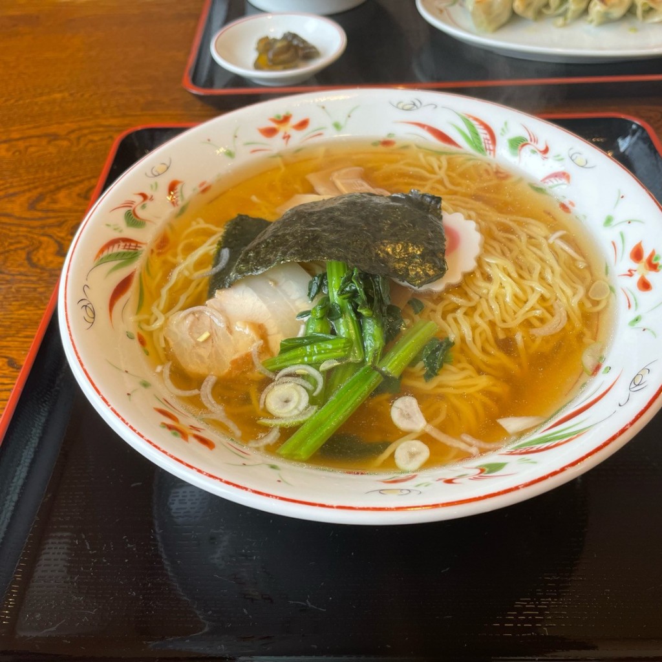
Need the closer of the chashu pork slice at (240,320) and the pickled vegetable at (283,52) to the camera.
The chashu pork slice

Has the nori seaweed sheet at (351,238) got more than 60 cm of space between it and the camera? Reply YES or NO.
NO

Tell me the distance between the camera and the green leafy vegetable at (356,392). (in centimeters)
26.3 cm

Could you estimate how far the point at (123,485) is from the camera, in centimeters?
26.0 cm

Pick the farther one: the point at (102,559) or the white ceramic bowl at (275,26).
The white ceramic bowl at (275,26)

So how far is the chashu pork slice at (240,320) from the pickled vegetable at (283,52), in centimeters?
20.4 cm

What is the depth value of the point at (510,485), in centimeters?
21.1 cm

